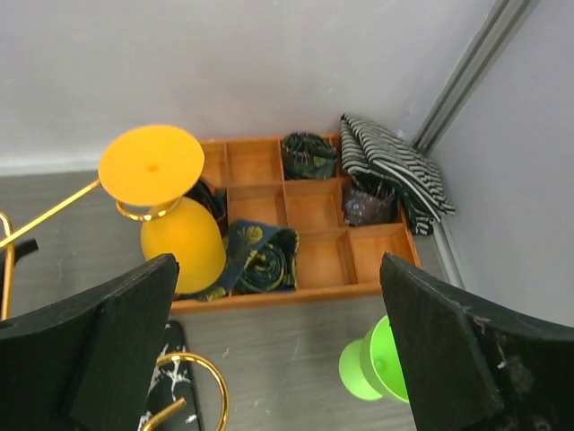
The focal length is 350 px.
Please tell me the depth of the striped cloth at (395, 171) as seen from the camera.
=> 19 in
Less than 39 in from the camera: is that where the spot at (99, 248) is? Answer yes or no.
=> yes
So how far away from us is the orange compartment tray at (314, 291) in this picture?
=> 18 in
